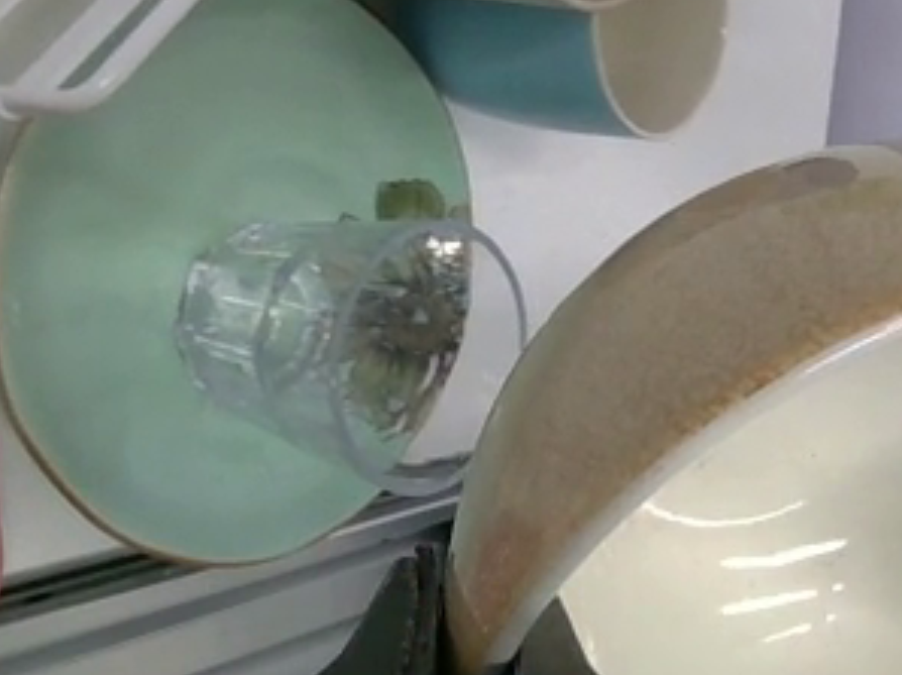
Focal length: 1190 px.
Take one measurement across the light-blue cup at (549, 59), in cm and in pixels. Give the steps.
Physical span ≈ 10.8 cm
Edge pixels: (447, 94), (729, 0)
Apparent span = sqrt((729 - 447)^2 + (94 - 0)^2) = 297 px
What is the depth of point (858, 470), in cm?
17.6
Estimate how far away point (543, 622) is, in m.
0.118
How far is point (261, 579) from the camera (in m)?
0.450
